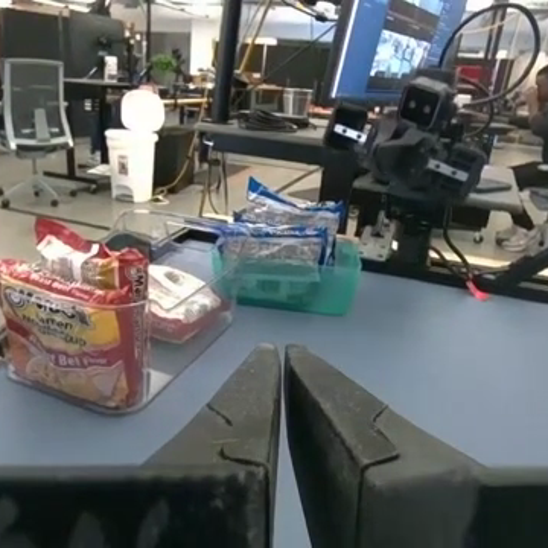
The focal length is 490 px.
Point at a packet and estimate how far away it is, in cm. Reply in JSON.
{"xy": [75, 343], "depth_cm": 38.7}
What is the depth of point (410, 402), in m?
0.45
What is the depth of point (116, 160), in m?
4.05
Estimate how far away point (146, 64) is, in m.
4.57
